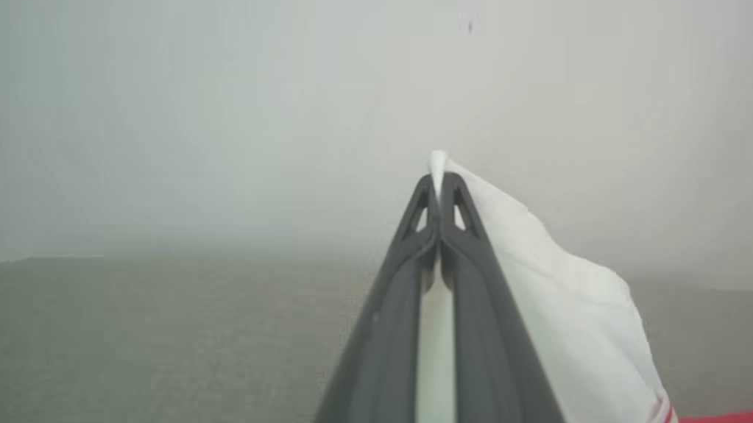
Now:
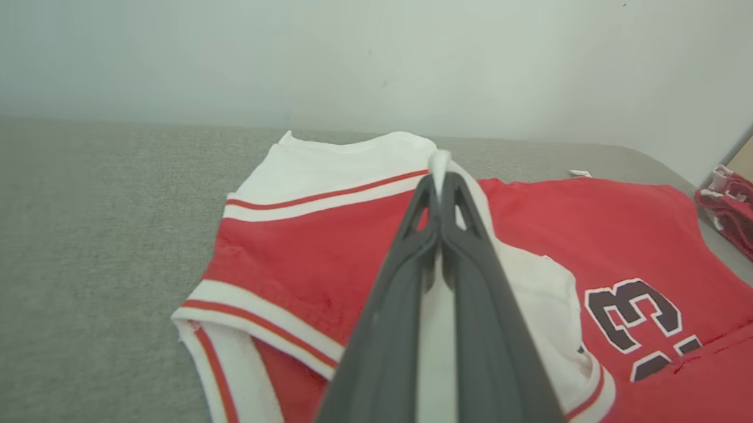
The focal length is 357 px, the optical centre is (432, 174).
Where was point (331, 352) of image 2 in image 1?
out of view
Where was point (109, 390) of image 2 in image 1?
out of view
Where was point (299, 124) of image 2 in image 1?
hidden
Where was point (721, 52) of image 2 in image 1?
out of view
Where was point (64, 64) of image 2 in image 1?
[302, 212]
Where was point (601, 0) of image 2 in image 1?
out of view
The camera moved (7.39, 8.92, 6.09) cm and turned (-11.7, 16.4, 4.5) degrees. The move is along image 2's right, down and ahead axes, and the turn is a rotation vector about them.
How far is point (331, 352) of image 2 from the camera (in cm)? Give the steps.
Same point in image 1: out of view, so can't triangulate
Depth ~ 15.9 cm
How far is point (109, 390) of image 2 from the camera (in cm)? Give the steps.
Same point in image 1: out of view, so can't triangulate
Depth ~ 12.4 cm
